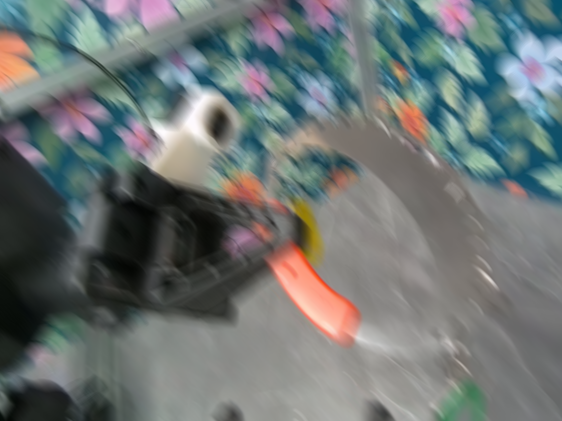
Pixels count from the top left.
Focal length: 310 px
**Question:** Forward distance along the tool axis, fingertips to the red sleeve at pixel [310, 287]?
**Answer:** 0.060 m more.

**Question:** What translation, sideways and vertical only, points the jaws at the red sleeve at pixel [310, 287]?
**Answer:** Move 0.006 m right and 0.004 m up.

